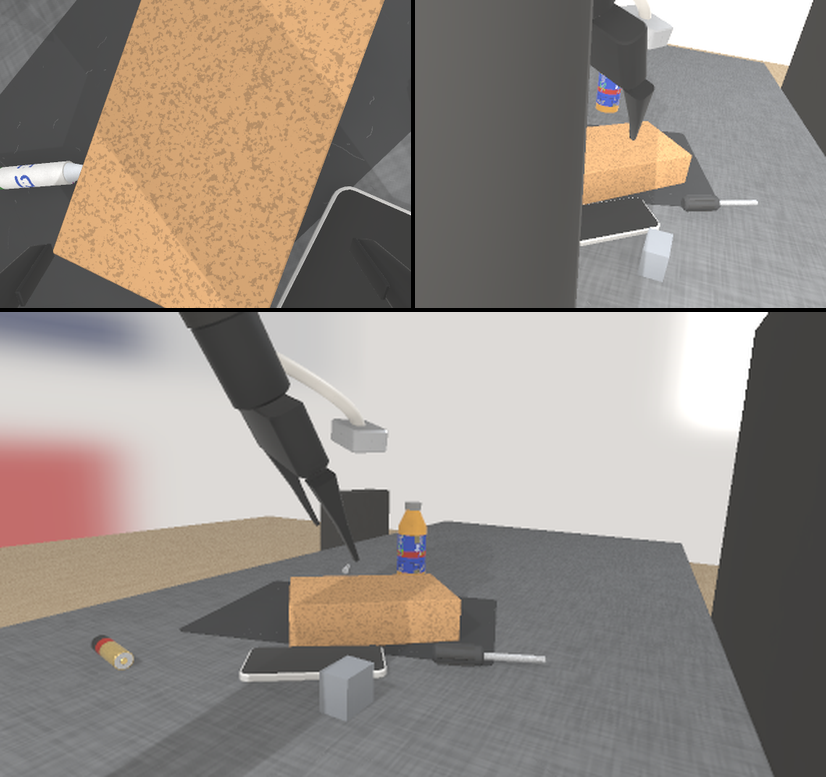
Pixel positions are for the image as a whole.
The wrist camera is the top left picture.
The side of the gripper that the marker is on is the left.
The arm's lateral step to align the jaws with the phone is 83 millimeters to the right.
Per the wrist feed, pointing the jaws at the phone needs a move down.
